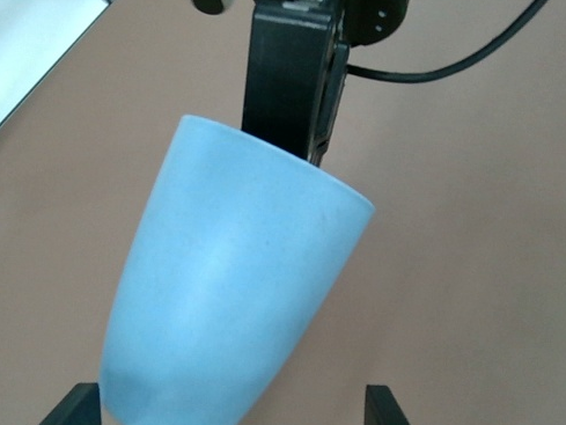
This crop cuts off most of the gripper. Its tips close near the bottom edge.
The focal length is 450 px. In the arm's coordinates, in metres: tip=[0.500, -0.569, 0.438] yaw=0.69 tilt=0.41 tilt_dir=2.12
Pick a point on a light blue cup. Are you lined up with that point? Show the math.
Light blue cup: at (248, 234)
Where the gripper would land: (232, 410)
Gap right in the image ~ 0.006 m
Gap up in the image ~ 0.060 m
Image right, in the arm's axes = (cos(yaw), sin(yaw)) = (cos(0.69), sin(0.69)) = (0.771, 0.637)
Image up, in the arm's axes = (-sin(yaw), cos(yaw)) = (-0.637, 0.771)
Move = gap right * image right + gap up * image up = 0.006 * (0.771, 0.637) + 0.060 * (-0.637, 0.771) = (-0.034, 0.050) m
Target = tip + move = (0.500, -0.569) + (-0.034, 0.050) = (0.466, -0.519) m
Length of the move = sqrt((-0.034)**2 + 0.050**2) = 0.060 m
Lined up (within 0.02 m)? 0.060 >= 0.02, so no
